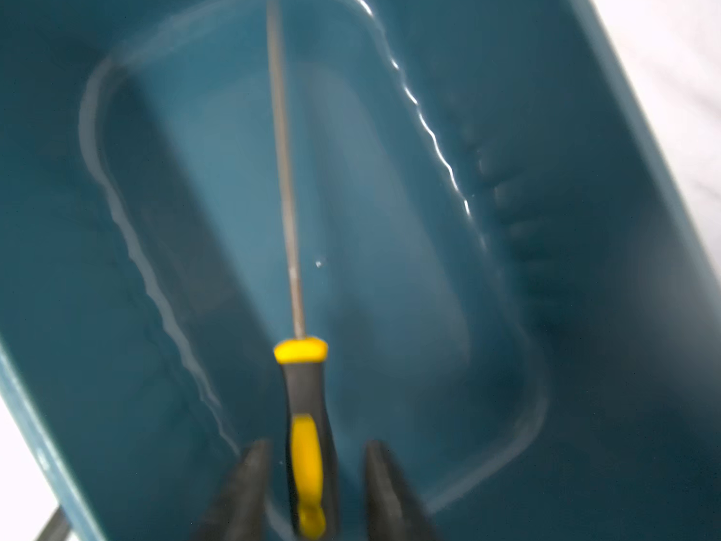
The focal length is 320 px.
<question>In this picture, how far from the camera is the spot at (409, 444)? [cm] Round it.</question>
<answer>15 cm</answer>
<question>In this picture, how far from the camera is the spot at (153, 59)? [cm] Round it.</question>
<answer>12 cm</answer>
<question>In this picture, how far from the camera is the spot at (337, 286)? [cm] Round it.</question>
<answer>14 cm</answer>
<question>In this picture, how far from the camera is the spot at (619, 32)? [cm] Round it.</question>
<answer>18 cm</answer>
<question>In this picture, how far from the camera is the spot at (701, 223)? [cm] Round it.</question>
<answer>18 cm</answer>
